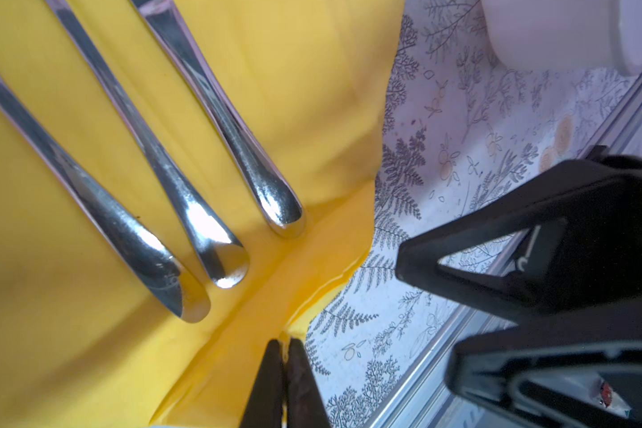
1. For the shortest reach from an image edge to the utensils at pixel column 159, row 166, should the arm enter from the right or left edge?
Left.
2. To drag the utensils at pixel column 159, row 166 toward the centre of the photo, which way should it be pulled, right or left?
Right.
